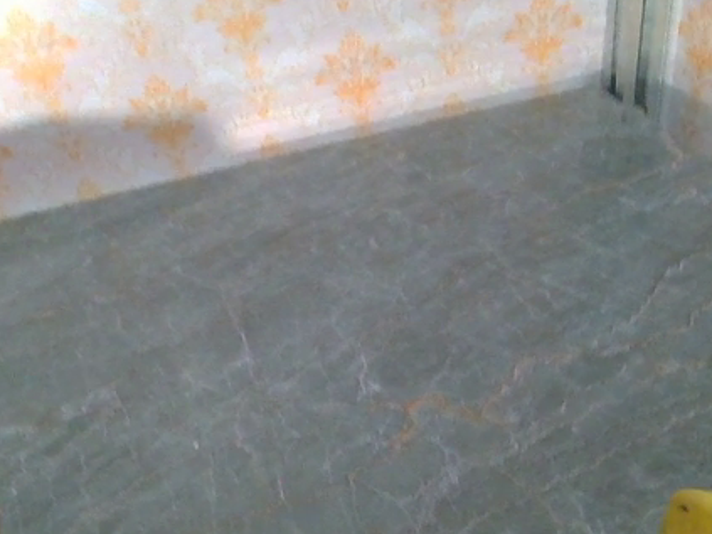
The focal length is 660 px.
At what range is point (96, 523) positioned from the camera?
0.763ft

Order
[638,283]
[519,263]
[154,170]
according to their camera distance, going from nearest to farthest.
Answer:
[638,283] → [519,263] → [154,170]

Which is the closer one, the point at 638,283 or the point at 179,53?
the point at 638,283

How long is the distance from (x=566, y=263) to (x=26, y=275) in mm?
307

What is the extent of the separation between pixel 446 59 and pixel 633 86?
139 mm

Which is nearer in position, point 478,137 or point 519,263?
point 519,263

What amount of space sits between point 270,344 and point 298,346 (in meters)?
0.014

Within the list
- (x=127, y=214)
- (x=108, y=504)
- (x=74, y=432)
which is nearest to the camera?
(x=108, y=504)

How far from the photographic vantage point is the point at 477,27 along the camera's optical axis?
48.7cm

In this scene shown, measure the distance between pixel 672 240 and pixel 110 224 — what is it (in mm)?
329

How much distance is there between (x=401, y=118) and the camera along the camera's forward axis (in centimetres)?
50.0

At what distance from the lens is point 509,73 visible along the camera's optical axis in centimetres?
50.9

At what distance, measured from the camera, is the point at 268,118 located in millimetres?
490

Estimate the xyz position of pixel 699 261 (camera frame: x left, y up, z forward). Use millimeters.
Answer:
(-158, 2, 308)

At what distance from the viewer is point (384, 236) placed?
1.190 feet

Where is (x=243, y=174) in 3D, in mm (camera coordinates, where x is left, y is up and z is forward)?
(79, 64, 455)

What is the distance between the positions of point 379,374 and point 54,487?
136mm

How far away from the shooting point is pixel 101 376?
299mm

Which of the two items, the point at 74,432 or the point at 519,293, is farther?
the point at 519,293

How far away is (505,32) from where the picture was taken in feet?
1.618

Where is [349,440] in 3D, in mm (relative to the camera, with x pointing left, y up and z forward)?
(3, -66, 249)

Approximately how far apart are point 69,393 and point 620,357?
0.782 feet

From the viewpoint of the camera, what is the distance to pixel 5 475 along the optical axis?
0.843 ft
